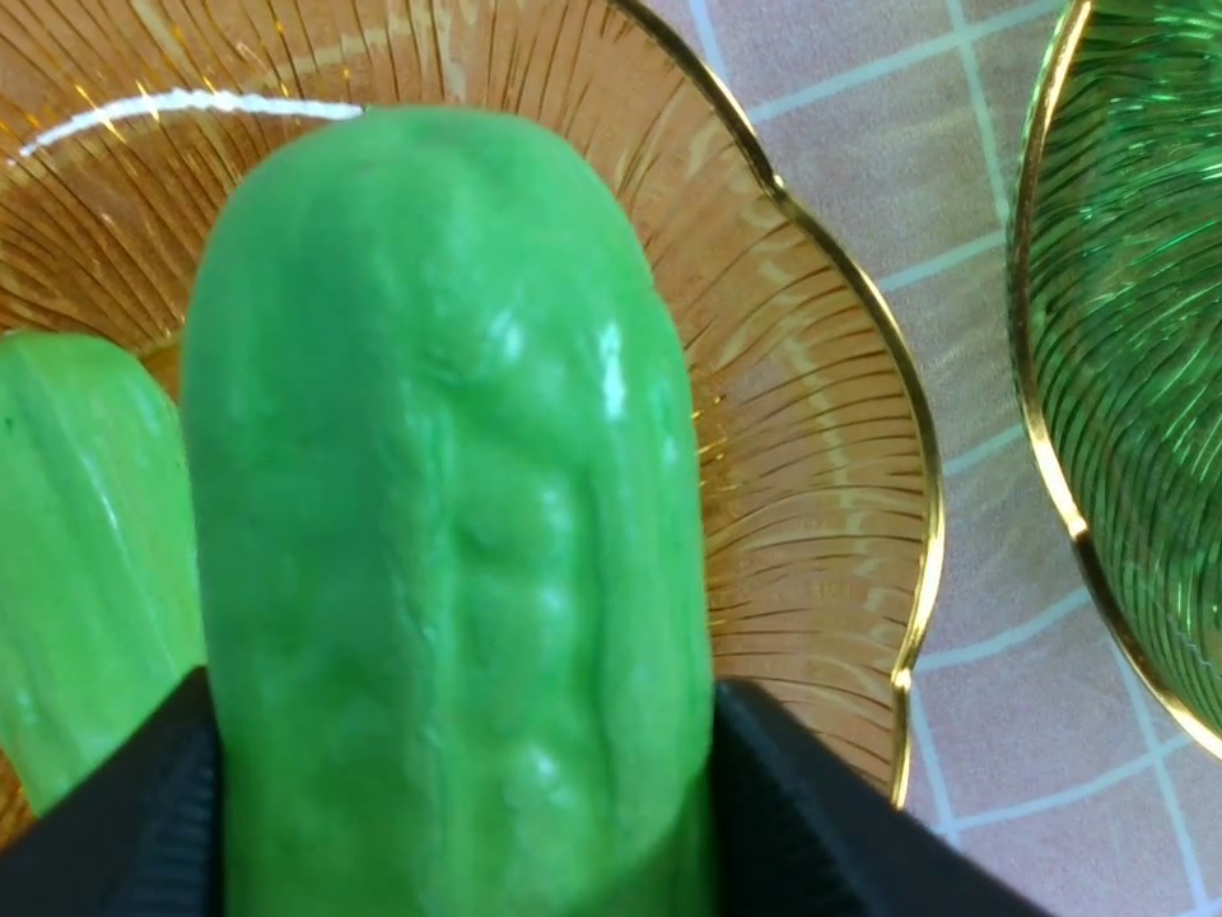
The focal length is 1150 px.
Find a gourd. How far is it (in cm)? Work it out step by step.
Pixel: (435, 405)
Endpoints: (200, 536), (698, 502)
Size in pixels = √((698 - 200)² + (536 - 502)²) = 499 px
True size ≈ 4.2 cm
Depth = focal length × true size / size in pixels = 1150 × 4.2 / 499 = 9.7 cm
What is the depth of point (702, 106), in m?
0.184
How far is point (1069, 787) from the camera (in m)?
0.252
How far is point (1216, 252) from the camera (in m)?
0.233
